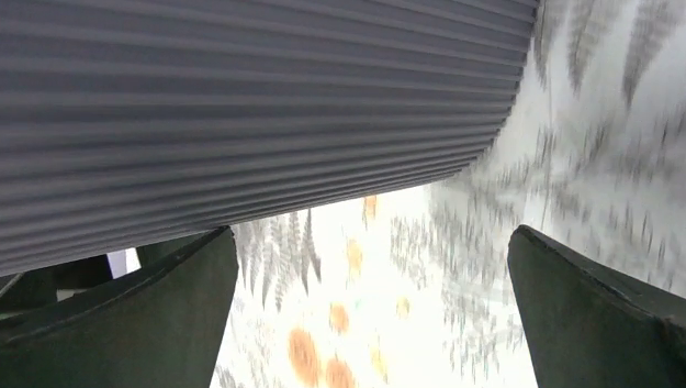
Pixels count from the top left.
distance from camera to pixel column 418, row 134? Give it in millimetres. 156 millimetres
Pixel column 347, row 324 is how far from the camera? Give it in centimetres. 27.5 centimetres
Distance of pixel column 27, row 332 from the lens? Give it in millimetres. 73 millimetres
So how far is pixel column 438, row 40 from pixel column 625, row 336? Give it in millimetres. 96 millimetres
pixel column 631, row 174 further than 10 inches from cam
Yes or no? no
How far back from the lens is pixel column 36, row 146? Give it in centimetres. 9.4 centimetres
